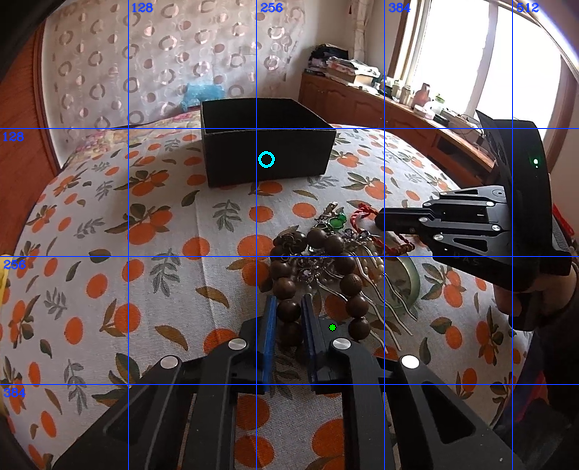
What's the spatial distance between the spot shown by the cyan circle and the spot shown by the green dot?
~160 millimeters
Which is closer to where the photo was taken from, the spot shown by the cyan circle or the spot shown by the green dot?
the spot shown by the green dot
